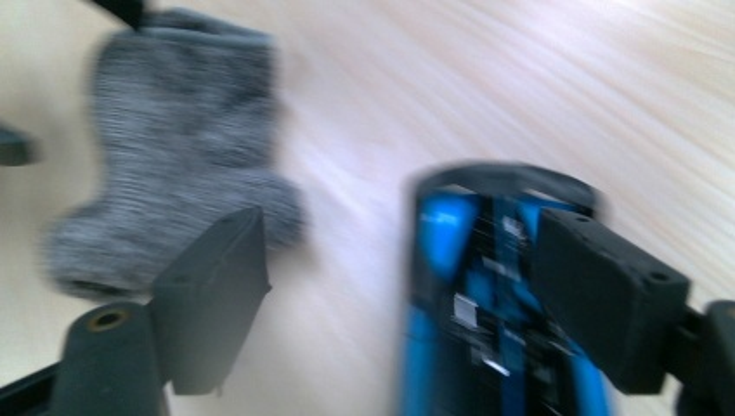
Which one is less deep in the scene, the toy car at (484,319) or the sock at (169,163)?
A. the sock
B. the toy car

B

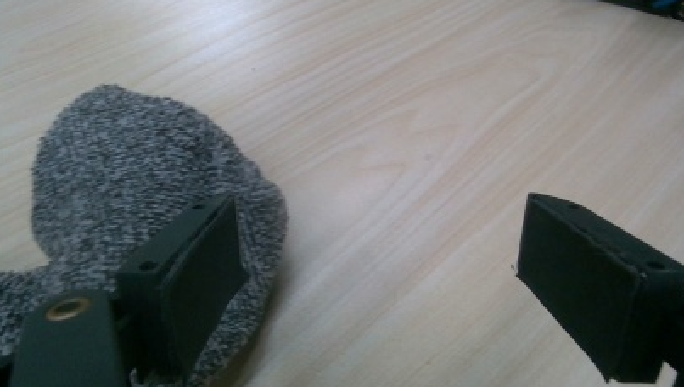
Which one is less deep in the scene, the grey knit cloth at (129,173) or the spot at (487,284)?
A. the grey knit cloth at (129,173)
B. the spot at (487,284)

A

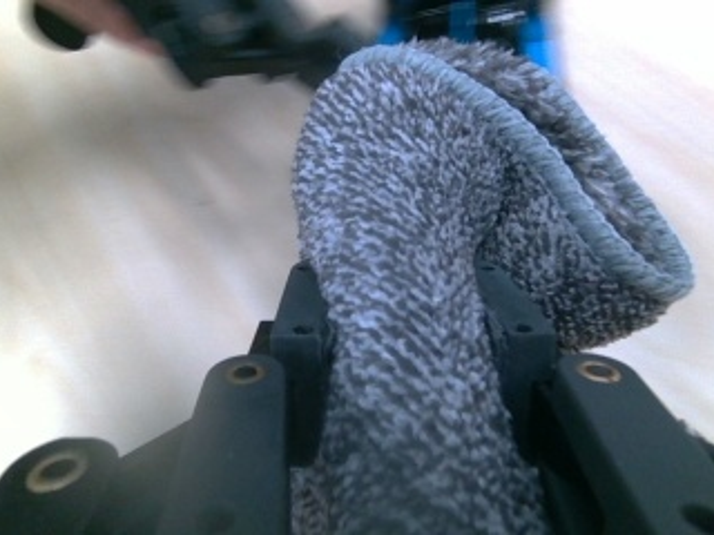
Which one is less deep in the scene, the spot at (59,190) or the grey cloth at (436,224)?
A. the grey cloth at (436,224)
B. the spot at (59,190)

A

